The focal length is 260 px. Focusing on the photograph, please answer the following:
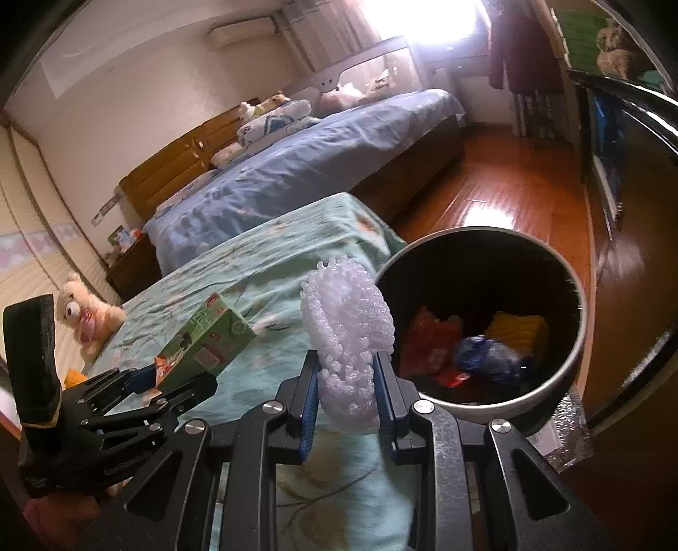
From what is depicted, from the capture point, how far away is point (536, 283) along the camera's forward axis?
0.219 metres

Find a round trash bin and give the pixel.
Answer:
(568, 364)

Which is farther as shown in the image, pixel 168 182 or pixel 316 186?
pixel 168 182

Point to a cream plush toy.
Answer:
(86, 313)

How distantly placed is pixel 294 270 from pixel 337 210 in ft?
0.417

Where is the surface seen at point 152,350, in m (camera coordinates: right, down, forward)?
(-0.294, 0.091, 0.316)

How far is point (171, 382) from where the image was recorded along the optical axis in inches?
5.80

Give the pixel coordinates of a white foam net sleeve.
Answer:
(348, 339)

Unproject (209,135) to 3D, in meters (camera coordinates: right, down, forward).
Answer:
(-1.376, -1.584, 2.058)

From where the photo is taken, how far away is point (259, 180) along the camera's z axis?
2.195ft

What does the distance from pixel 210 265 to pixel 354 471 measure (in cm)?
41.9

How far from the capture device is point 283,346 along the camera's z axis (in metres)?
0.218

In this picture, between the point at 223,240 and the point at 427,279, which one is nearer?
the point at 427,279

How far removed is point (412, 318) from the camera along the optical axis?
0.934 ft

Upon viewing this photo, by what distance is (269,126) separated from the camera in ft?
4.993

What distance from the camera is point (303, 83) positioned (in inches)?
72.69

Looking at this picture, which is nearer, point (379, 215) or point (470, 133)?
point (379, 215)

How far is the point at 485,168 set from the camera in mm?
1302

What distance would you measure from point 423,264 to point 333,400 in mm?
217

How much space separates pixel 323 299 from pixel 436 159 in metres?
1.443
